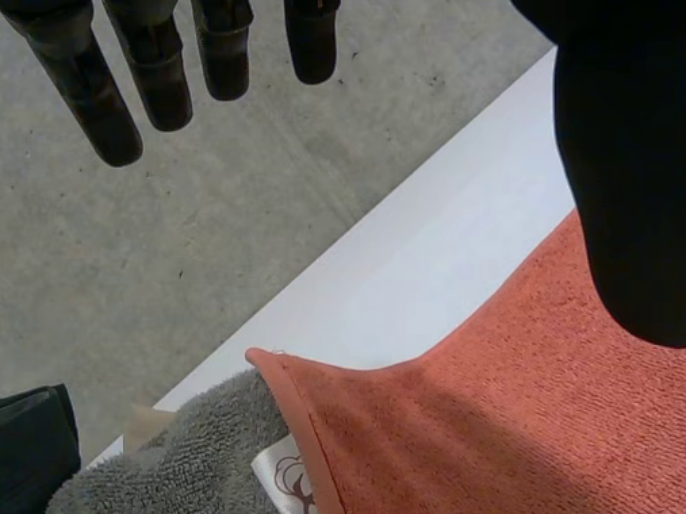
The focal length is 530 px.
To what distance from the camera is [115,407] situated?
0.62 m

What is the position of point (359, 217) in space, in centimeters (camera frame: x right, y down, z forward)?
(2.1, -5.2, 71.1)

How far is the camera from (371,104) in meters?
0.70

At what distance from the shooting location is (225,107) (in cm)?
63.4

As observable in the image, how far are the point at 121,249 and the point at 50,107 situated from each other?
168 mm

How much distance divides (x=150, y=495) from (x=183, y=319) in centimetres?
41.7

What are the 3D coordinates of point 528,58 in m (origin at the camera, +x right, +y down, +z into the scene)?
(0.265, -0.283, 0.778)

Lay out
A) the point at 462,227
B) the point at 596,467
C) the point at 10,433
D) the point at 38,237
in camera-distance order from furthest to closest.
the point at 38,237 → the point at 462,227 → the point at 10,433 → the point at 596,467

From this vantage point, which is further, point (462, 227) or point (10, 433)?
point (462, 227)

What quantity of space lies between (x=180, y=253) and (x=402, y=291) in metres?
0.31

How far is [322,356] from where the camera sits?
44.8 centimetres

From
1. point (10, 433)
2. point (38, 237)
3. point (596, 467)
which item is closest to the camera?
point (596, 467)

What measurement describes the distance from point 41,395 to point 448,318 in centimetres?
27.1

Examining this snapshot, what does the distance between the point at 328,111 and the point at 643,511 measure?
0.58 metres

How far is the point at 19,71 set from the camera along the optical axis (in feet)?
1.82

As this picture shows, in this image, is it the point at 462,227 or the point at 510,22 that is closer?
the point at 462,227

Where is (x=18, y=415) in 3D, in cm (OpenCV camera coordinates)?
(-18.7, 9.2, 29.4)

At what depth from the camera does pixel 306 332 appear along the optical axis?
514 millimetres

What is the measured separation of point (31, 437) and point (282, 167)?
1.454 feet

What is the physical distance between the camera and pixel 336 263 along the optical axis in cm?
62.7

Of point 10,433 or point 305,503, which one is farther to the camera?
point 10,433

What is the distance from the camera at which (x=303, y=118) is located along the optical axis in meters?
0.67

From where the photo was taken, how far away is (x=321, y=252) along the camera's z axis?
69.7 cm
